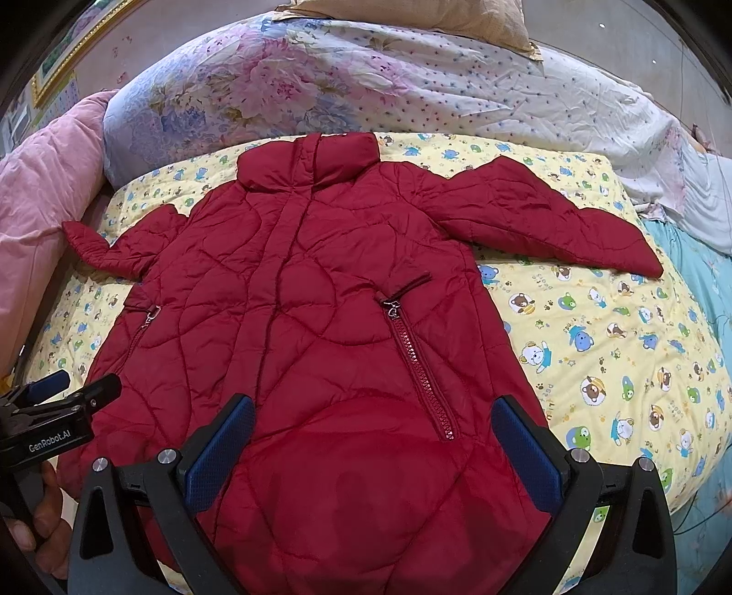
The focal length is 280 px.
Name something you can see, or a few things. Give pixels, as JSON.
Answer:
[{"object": "tan pillow", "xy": [411, 14]}]

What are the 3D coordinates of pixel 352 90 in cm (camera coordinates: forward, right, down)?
(43.6, -3.6, -43.7)

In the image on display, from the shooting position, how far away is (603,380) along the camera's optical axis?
199mm

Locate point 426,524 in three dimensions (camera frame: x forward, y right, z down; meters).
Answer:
(0.129, 0.033, 0.125)

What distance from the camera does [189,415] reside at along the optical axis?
21.4 centimetres

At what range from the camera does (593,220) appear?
0.33 metres

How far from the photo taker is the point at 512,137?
0.49m

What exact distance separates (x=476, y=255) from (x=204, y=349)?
1.086 ft

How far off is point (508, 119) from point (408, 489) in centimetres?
68.6

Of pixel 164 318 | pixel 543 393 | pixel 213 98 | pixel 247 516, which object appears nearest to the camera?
pixel 247 516

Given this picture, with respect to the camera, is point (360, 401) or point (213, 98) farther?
point (213, 98)

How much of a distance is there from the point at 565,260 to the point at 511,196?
11.1 centimetres

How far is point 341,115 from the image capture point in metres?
0.48

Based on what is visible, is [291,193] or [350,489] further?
[291,193]

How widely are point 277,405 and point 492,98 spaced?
678 millimetres

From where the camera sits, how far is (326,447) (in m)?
0.17

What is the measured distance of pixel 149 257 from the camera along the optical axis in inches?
13.32

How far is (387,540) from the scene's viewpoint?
0.404ft
